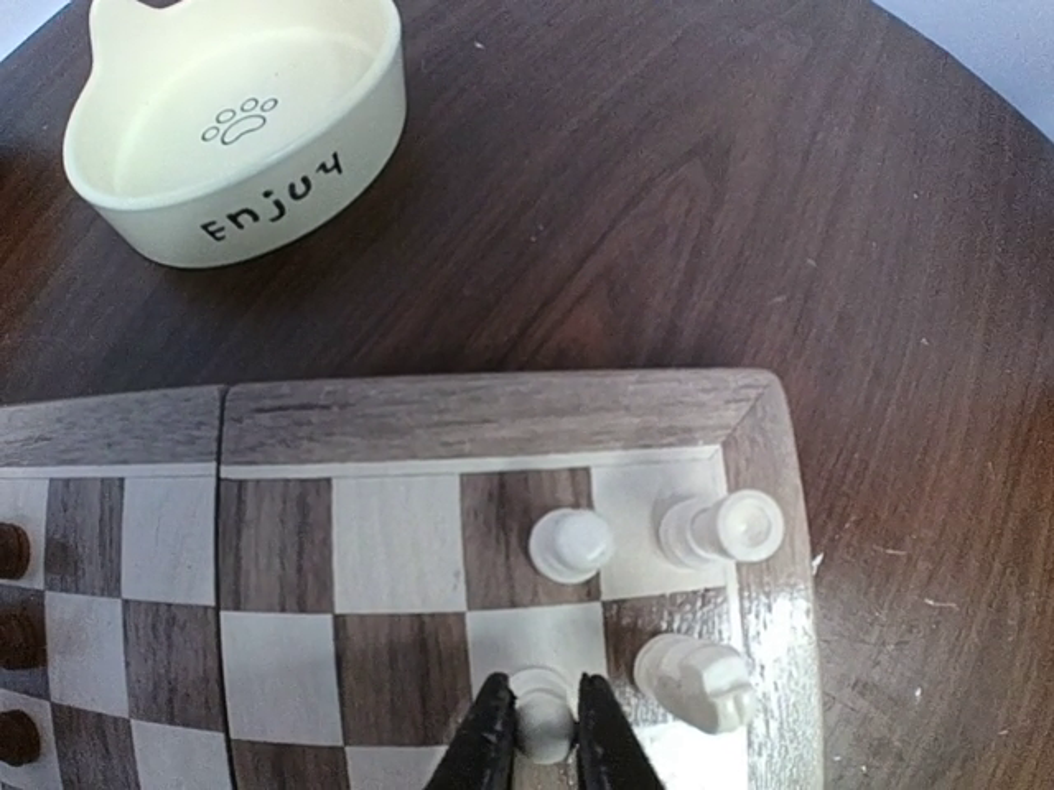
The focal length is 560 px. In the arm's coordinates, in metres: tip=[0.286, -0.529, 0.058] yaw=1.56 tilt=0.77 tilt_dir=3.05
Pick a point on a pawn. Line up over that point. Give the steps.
Pawn: at (741, 527)
Going straight down, the gripper lands at: (548, 699)
Error right in the picture: about 0.035 m
Error up in the picture: about 0.031 m
Picture right, in the arm's axes = (cos(yaw), sin(yaw)) = (cos(1.56), sin(1.56)) = (0.011, 1.000)
Picture up, in the arm's axes = (-sin(yaw), cos(yaw)) = (-1.000, 0.011)
Move = error right * picture right + error up * picture up = 0.035 * (0.011, 1.000) + 0.031 * (-1.000, 0.011) = (-0.031, 0.035) m
Goal = tip + move = (0.286, -0.529) + (-0.031, 0.035) = (0.255, -0.494) m
Length of the move = sqrt((-0.031)^2 + 0.035^2) = 0.047 m
Lined up already (within 0.02 m)? 0.047 >= 0.02, so no
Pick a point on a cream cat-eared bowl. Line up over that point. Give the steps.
Cream cat-eared bowl: at (233, 122)
Going straight down, the gripper lands at: (548, 699)
Error right in the picture: about -0.117 m
Error up in the picture: about 0.175 m
Picture right, in the arm's axes = (cos(yaw), sin(yaw)) = (cos(1.56), sin(1.56)) = (0.011, 1.000)
Picture up, in the arm's axes = (-sin(yaw), cos(yaw)) = (-1.000, 0.011)
Move = error right * picture right + error up * picture up = -0.117 * (0.011, 1.000) + 0.175 * (-1.000, 0.011) = (-0.176, -0.115) m
Goal = tip + move = (0.286, -0.529) + (-0.176, -0.115) = (0.110, -0.644) m
Length of the move = sqrt((-0.176)^2 + (-0.115)^2) = 0.210 m
Lined up already (within 0.02 m)? 0.210 >= 0.02, so no
